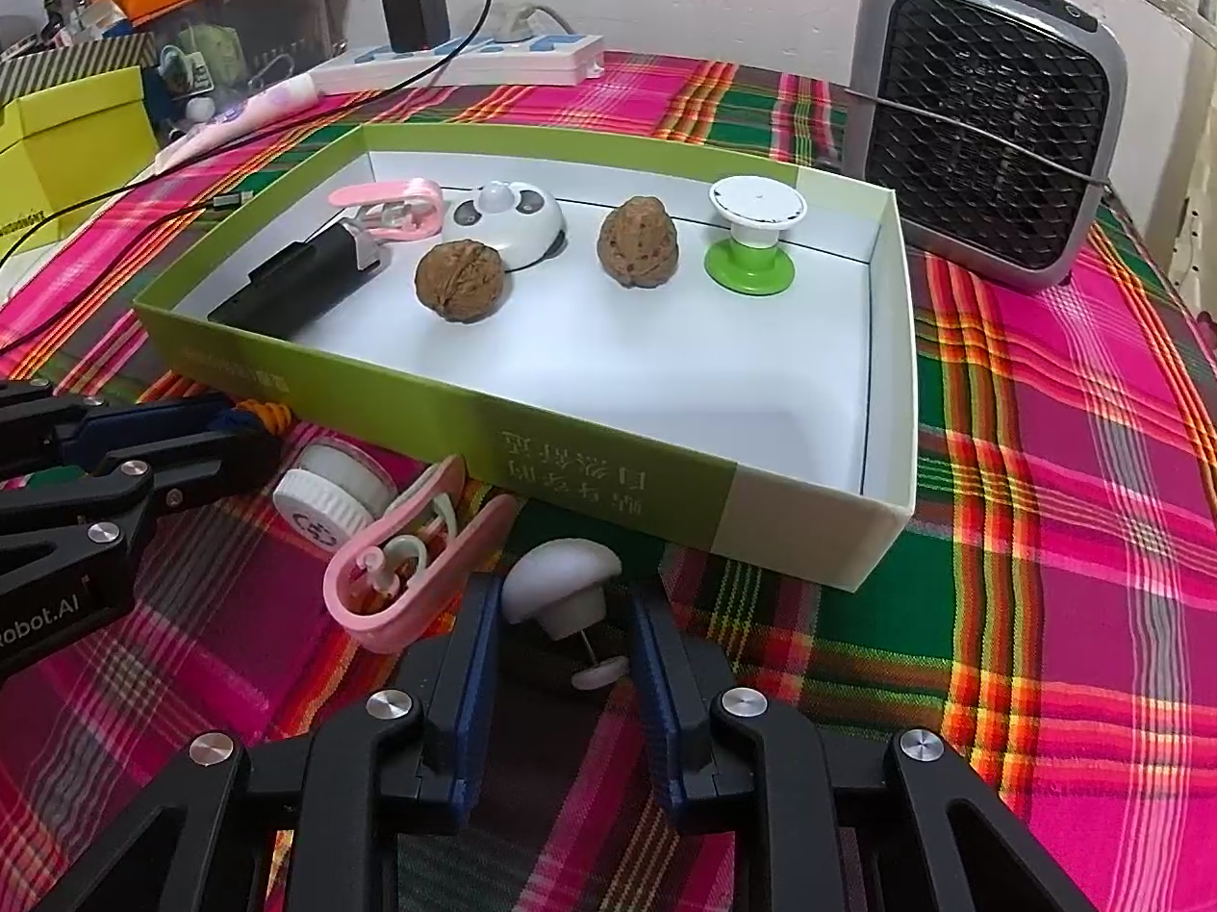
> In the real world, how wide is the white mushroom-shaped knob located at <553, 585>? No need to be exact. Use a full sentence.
The width of the white mushroom-shaped knob located at <553, 585> is 19 mm.
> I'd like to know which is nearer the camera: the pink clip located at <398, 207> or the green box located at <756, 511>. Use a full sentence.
From the camera's viewpoint, the closer of the pink clip located at <398, 207> and the green box located at <756, 511> is the green box.
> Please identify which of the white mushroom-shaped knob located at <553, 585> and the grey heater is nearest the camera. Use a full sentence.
Looking at the white mushroom-shaped knob located at <553, 585> and the grey heater, what sits nearer the lens is the white mushroom-shaped knob.
